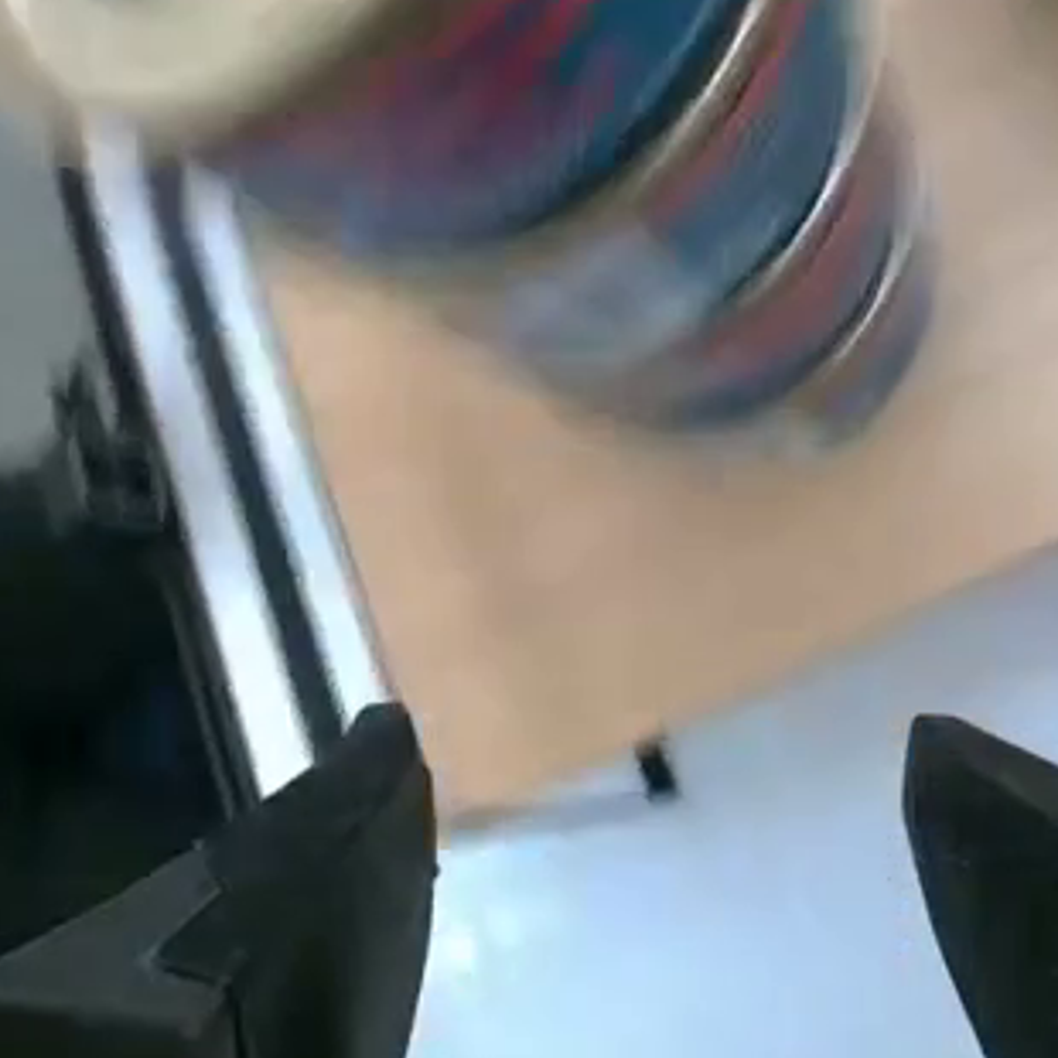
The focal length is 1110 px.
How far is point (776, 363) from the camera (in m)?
0.181
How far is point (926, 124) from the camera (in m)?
0.230
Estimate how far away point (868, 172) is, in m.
0.165
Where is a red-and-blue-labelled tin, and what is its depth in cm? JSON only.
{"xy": [540, 66], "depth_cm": 10.9}
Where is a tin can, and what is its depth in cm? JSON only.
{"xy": [609, 284], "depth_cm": 14.1}
